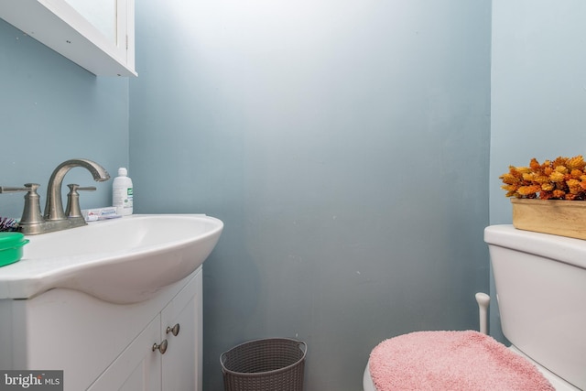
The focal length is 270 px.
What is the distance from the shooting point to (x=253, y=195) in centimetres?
114

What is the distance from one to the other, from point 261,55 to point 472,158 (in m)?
1.04

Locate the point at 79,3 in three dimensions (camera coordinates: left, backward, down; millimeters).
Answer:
(552, -693, -497)

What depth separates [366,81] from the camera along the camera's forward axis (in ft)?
3.83

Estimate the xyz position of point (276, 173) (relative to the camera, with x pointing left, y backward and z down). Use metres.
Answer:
(0.07, -1.15, -0.09)

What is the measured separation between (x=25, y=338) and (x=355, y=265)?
105 centimetres

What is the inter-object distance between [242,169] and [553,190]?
102 cm

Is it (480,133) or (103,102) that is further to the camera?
(480,133)

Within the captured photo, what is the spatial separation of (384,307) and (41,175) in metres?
1.30

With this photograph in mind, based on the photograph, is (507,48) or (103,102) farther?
(507,48)

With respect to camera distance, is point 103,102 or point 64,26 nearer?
point 64,26

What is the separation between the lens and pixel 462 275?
47.7 inches

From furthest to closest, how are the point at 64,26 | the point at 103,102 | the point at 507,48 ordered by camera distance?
the point at 507,48 → the point at 103,102 → the point at 64,26

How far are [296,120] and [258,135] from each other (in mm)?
172

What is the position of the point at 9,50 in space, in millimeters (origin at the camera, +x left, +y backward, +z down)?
(690, -653, -352)

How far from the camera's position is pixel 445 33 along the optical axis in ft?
3.91

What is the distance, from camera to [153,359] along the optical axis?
608 millimetres

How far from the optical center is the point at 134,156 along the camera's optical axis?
1.12m

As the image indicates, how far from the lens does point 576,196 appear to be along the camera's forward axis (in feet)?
2.35

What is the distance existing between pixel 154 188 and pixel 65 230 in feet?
1.47

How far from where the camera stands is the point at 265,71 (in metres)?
1.13

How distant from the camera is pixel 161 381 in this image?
66 cm

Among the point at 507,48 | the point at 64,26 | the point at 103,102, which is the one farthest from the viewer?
the point at 507,48
